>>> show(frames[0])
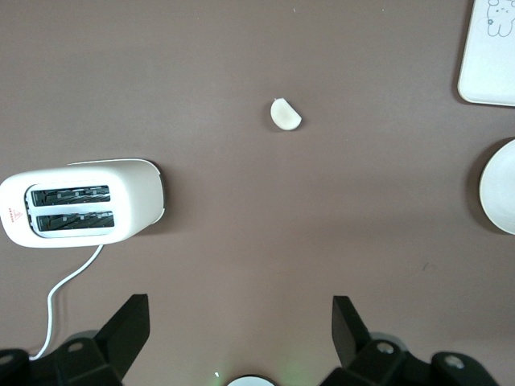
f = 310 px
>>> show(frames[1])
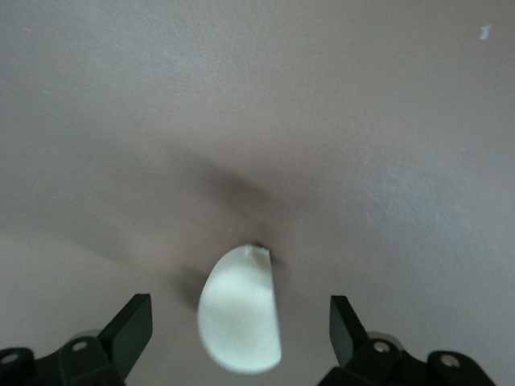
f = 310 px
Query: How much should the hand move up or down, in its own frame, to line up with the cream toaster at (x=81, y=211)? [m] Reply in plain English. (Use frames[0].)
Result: Nudge it 0.007 m up.
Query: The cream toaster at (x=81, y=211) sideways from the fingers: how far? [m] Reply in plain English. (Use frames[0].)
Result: Should be 0.282 m left.
